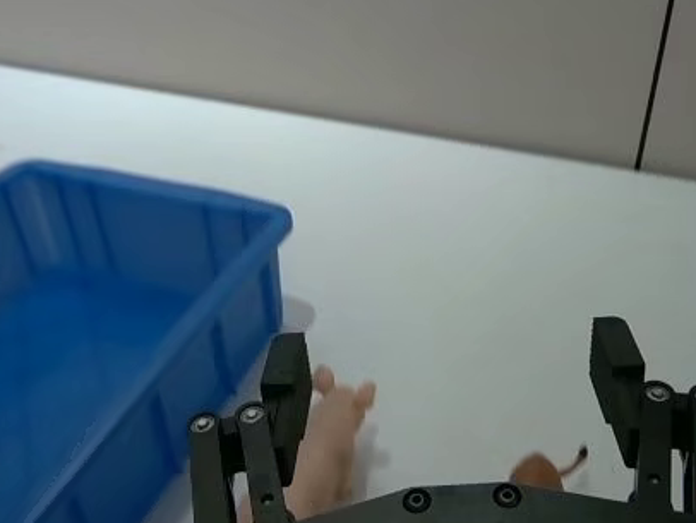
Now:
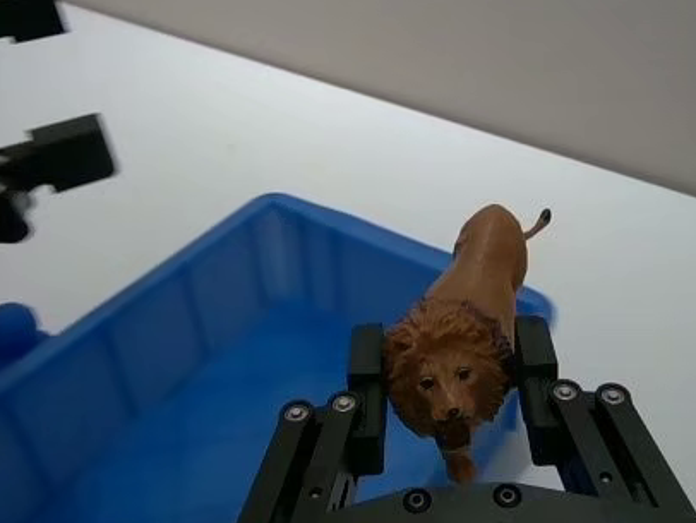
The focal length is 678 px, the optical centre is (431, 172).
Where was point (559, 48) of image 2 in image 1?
[313, 23]
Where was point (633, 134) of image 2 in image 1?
[389, 93]
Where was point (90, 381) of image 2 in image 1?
out of view
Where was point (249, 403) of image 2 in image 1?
[19, 358]
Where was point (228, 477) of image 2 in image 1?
out of view
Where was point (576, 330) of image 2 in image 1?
[339, 255]
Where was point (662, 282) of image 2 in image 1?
[415, 208]
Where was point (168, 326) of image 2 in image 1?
out of view
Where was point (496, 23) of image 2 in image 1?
[254, 6]
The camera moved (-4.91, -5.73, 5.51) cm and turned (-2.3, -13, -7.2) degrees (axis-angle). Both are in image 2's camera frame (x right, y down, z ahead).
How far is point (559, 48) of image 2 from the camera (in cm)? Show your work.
Same point in image 1: (313, 23)
Lens distortion: small
With the camera's turn undone = (313, 23) rotated by (2.3, 13, 7.2) degrees = (489, -8)
Disparity in x = 489 - 559 = -70 px
Pixels from centre = 489 - 431 = 58 px
Depth = (focal length * move right - pixels from centre * move ahead) / disparity = (678 * (-4.91) - 58 * 5.51) / (-70) = (-3328.98 - 319.58) / (-70) = -3648.56 / (-70) = 52.1 cm
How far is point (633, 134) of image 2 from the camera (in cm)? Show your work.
Same point in image 1: (389, 93)
Lens distortion: small
With the camera's turn undone = (389, 93) rotated by (2.3, 13, 7.2) degrees = (556, 69)
Disparity in x = 556 - 633 = -77 px
Pixels from centre = 556 - 431 = 125 px
Depth = (focal length * move right - pixels from centre * move ahead) / disparity = (678 * (-4.91) - 125 * 5.51) / (-77) = (-3328.98 - 688.75) / (-77) = -4017.73 / (-77) = 52.2 cm
